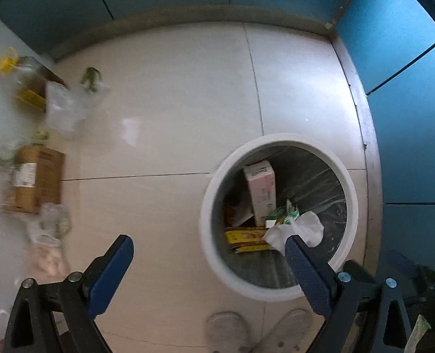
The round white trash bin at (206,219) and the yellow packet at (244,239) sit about 5.6 inches from each other.
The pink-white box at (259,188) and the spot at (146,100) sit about 16.6 inches from each other.
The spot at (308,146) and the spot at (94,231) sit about 23.0 inches from each other.
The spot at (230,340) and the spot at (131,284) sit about 13.2 inches from each other.
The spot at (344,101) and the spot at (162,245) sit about 29.2 inches from each other.
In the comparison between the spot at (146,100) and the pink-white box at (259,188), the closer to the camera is the pink-white box at (259,188).
